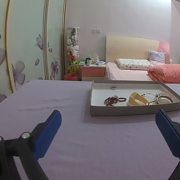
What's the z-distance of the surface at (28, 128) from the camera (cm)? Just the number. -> 26.4
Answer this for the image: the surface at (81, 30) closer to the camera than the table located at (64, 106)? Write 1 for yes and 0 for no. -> 0
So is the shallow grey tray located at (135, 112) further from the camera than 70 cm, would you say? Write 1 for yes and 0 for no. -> 0
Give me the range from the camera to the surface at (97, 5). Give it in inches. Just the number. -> 73.2
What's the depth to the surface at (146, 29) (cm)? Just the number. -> 196.2
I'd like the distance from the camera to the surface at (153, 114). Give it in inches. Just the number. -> 12.1
